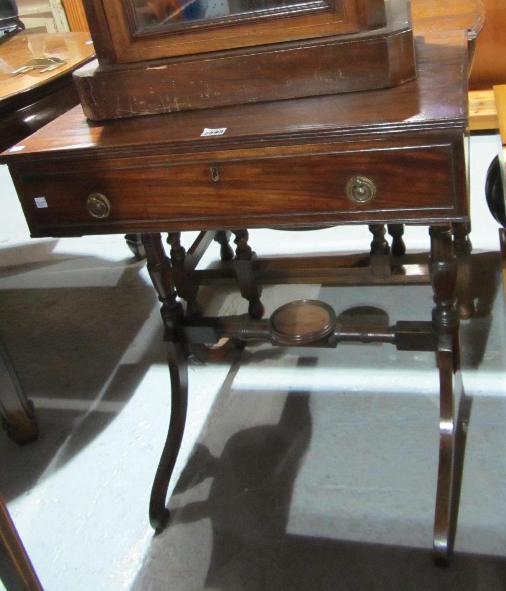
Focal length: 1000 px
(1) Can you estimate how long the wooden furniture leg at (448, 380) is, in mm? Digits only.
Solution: 565
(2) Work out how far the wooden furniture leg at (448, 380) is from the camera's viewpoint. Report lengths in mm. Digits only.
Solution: 1707
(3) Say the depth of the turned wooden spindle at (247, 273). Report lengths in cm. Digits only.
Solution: 213.6
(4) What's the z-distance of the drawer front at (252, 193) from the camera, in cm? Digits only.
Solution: 147.6
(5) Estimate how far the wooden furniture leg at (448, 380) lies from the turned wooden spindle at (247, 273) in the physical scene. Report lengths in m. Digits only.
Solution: 0.585
